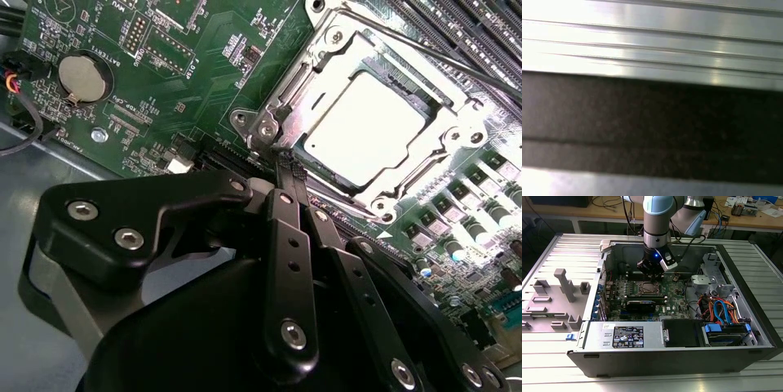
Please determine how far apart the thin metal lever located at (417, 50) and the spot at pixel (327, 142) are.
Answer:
5.1 cm.
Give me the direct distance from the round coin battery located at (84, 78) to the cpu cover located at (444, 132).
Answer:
15.9 cm.
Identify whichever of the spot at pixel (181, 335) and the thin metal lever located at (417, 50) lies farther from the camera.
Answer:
The thin metal lever located at (417, 50).
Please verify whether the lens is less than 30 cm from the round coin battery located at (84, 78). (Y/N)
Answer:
Y.
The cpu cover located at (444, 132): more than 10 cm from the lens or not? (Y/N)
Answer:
Y.
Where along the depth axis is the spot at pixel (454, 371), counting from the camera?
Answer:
7.5 cm.
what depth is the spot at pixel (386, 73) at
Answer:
13.2 cm.
